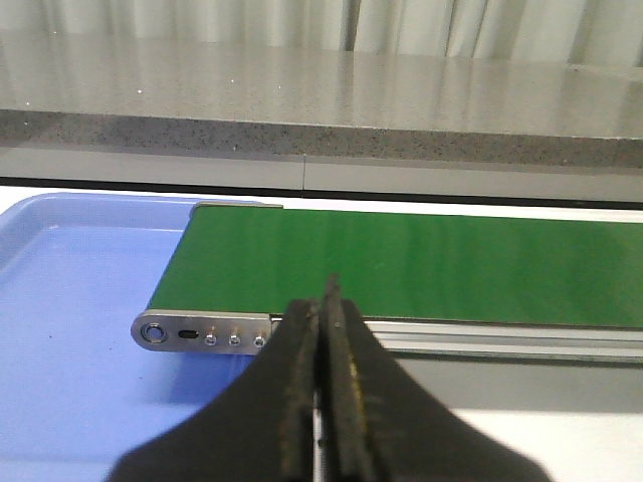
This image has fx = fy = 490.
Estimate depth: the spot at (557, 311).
The camera is 31.9 cm from the spot at (557, 311).
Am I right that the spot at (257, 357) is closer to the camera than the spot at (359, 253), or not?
yes
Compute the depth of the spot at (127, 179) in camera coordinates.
61.5 cm, roughly.
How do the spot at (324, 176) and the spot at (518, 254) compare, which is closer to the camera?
The spot at (518, 254), by the look of it.
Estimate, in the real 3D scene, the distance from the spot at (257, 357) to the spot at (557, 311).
approx 28.4 cm
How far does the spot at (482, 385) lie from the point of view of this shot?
35.6 cm, roughly.
